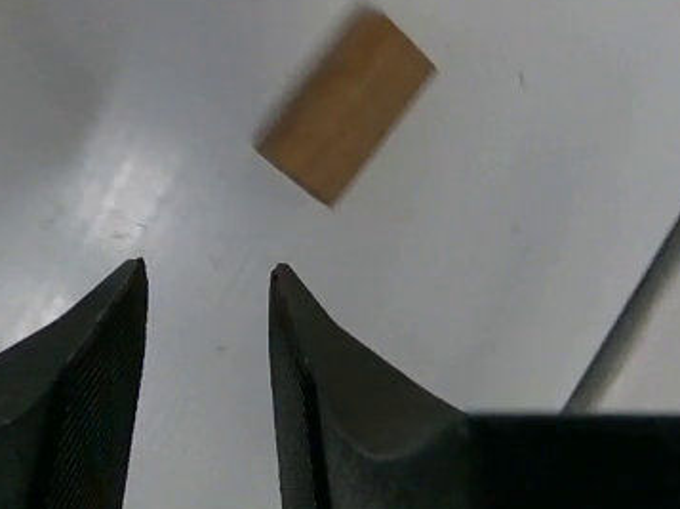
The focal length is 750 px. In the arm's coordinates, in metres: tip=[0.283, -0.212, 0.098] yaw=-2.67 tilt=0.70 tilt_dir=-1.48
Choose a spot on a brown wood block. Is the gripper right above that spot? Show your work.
Brown wood block: at (357, 94)
Where the gripper would land: (130, 177)
Gap right in the image ~ 0.071 m
Gap up in the image ~ 0.025 m
Image right, in the arm's axes = (cos(yaw), sin(yaw)) = (cos(-2.67), sin(-2.67)) = (-0.891, -0.454)
Image up, in the arm's axes = (-sin(yaw), cos(yaw)) = (0.454, -0.891)
Move = gap right * image right + gap up * image up = 0.071 * (-0.891, -0.454) + 0.025 * (0.454, -0.891) = (-0.052, -0.055) m
Goal = tip + move = (0.283, -0.212) + (-0.052, -0.055) = (0.231, -0.267) m
Distance to move = sqrt((-0.052)**2 + (-0.055)**2) = 0.076 m
Lined up (within 0.02 m)? 0.076 >= 0.02, so no
